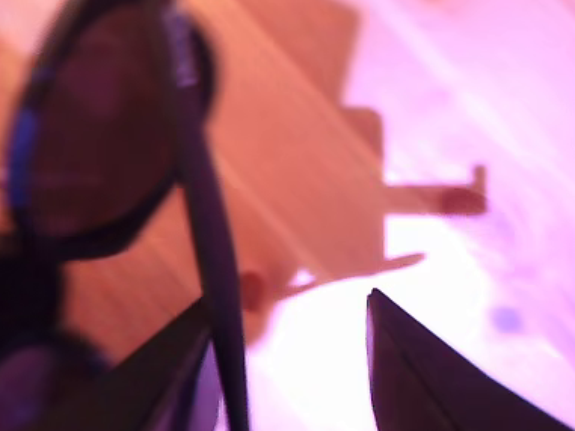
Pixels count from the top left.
the lenses located at (x=94, y=136) range from camera	12.8 cm
farther from camera (the spot at pixel (x=127, y=424) vs the spot at pixel (x=59, y=272))	The spot at pixel (x=59, y=272)
the spot at pixel (x=393, y=342) or the spot at pixel (x=409, y=56) in front	The spot at pixel (x=393, y=342)
the spot at pixel (x=568, y=2) depth (from camera)	26.8 cm
distance from camera to the spot at pixel (x=298, y=107)	27.3 cm
camera depth of the spot at pixel (x=267, y=128)	27.4 cm
